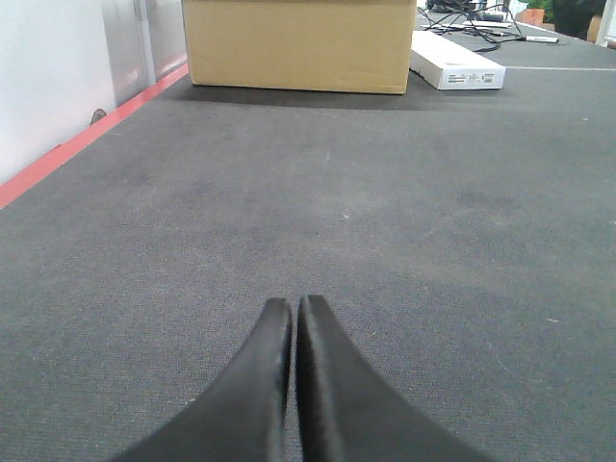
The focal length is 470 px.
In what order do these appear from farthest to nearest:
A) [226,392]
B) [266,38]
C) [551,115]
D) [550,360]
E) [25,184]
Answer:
[266,38] > [551,115] > [25,184] > [550,360] > [226,392]

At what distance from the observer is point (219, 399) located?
0.073 m

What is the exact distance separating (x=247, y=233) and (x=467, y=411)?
260 millimetres

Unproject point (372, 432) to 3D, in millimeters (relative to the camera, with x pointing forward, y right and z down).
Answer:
(65, 10, 30)

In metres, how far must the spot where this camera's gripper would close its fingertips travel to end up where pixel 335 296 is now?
0.270

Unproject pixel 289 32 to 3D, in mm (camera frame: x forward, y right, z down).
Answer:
(953, -16, -351)

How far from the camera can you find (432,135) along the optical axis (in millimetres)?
760

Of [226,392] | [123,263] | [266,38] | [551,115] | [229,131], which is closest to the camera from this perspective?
[226,392]

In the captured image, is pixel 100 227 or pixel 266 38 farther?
pixel 266 38

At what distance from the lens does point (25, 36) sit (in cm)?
67.1

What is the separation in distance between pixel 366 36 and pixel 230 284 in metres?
0.699

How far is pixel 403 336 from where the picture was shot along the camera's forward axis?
34.6 cm

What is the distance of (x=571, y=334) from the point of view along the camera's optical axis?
0.350 meters

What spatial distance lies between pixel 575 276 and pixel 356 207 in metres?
0.217

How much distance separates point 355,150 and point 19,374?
506mm

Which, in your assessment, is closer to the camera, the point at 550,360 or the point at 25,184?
the point at 550,360

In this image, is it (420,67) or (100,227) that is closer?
(100,227)

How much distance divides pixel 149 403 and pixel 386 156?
0.481 m

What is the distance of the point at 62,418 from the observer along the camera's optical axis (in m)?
0.284

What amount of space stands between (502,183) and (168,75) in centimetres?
83.7

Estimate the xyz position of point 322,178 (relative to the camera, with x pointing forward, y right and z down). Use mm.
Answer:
(602, 33, -38)

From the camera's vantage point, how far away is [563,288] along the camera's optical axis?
40.0 cm

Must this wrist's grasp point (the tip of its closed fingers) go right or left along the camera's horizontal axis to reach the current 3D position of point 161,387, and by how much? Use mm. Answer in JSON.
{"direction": "left", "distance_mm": 86}

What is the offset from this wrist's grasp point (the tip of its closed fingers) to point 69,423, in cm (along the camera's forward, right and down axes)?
(16.0, -13.3, 9.6)

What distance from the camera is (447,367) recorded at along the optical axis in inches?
12.64

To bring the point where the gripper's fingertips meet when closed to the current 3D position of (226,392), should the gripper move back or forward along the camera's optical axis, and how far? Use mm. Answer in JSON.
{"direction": "back", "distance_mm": 45}

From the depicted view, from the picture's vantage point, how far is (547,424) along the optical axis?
0.929ft
